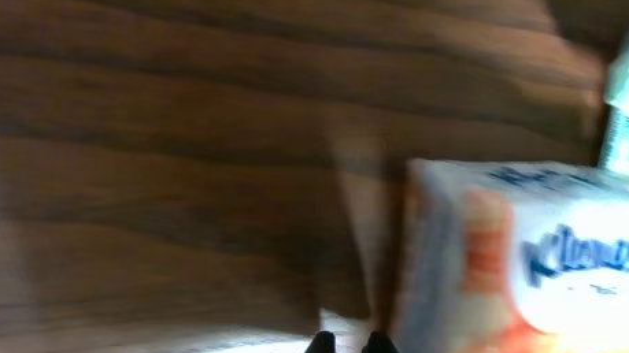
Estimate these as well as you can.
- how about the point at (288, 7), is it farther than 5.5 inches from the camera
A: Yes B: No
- B
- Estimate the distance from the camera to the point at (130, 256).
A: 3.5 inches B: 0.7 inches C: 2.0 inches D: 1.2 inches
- A
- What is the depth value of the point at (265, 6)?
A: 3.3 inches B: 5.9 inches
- A
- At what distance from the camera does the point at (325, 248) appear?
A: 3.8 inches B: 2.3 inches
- A
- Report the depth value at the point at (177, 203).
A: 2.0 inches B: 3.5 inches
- B
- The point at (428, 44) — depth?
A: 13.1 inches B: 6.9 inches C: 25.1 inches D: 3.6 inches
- D
